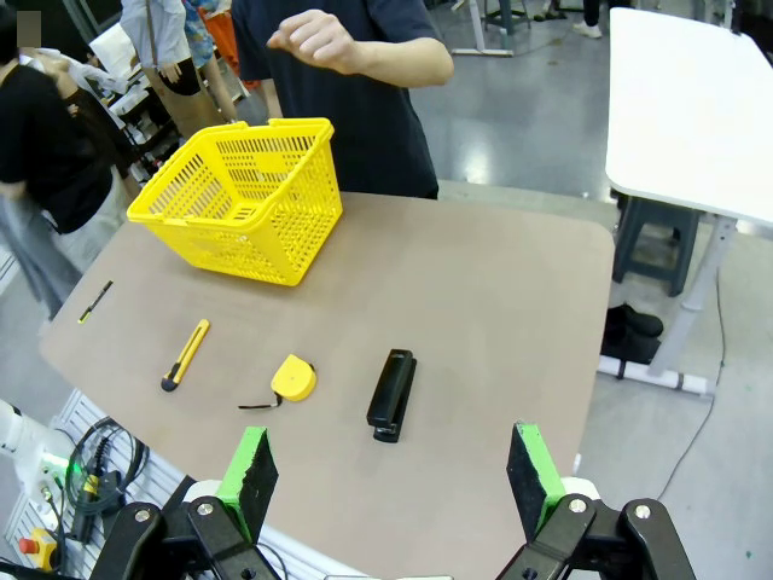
[request] Which would you need a bigger bag to carry, the black stapler or the basket at pixel (x=199, y=202)?
A. the black stapler B. the basket
[reply] B
[request] If the robot must push one through a tight opening, which is the safer choice, the basket at pixel (x=199, y=202) or the black stapler?
A. the basket B. the black stapler
[reply] B
